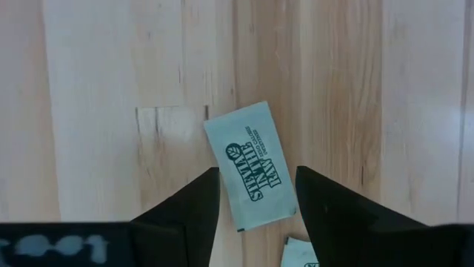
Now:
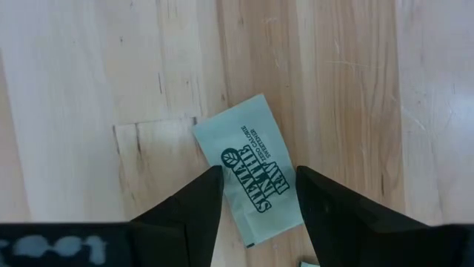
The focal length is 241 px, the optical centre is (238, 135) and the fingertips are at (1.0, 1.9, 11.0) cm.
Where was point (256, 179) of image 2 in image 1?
[253, 172]
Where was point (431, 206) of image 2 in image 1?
[403, 196]
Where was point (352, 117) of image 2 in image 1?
[340, 117]
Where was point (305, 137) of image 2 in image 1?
[299, 132]
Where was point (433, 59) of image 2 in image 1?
[411, 72]
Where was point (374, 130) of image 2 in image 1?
[358, 129]
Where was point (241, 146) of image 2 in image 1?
[244, 142]
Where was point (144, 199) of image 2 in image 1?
[158, 175]
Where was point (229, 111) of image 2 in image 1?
[237, 112]
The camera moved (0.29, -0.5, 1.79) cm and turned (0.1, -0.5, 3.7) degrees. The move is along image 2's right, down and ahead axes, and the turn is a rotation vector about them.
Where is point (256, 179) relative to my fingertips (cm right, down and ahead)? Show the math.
In image 1: (253, 172)
Lens distortion: small
Without the rotation = (253, 172) rotated by (-0.1, 0.5, -3.7) degrees = (257, 171)
Shift in y = 171 - 179 = -8 px, too small to triangulate
Estimated depth ≈ 10.6 cm
Right of the camera = (x - centre x) · depth / focal length = (256 - 238) · 10.6 / 241 = 0.8 cm
Down from the camera = (y - centre y) · depth / focal length = (179 - 135) · 10.6 / 241 = 1.9 cm
From the fingertips = (right, down, depth) - fingertips = (0.8, 1.9, 10.6) - (1.0, 1.9, 11.0) = (-0.2, 0.0, -0.4) cm
Is that point where the fingertips would close? yes
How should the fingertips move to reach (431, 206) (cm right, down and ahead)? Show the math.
In image 1: (403, 196)
Lens distortion: small
Without the rotation = (403, 196) rotated by (-0.1, 0.5, -3.7) degrees = (410, 186)
Shift in x = 410 - 431 = -21 px
Pixels from centre = 410 - 238 = 172 px
Depth = (focal length · move right - pixels from centre · move ahead) / shift = (241 · 0.29 - 172 · 1.79) / (-21) = (69.89 - 307.88) / (-21) = -237.99 / (-21) = 11.3 cm
Right of the camera ≈ 9.2 cm
Down from the camera ≈ 3.4 cm
From the fingertips = (right, down, depth) - fingertips = (9.2, 3.4, 11.3) - (1.0, 1.9, 11.0) = (8.2, 1.5, 0.3) cm
Is that point where the fingertips would close? no
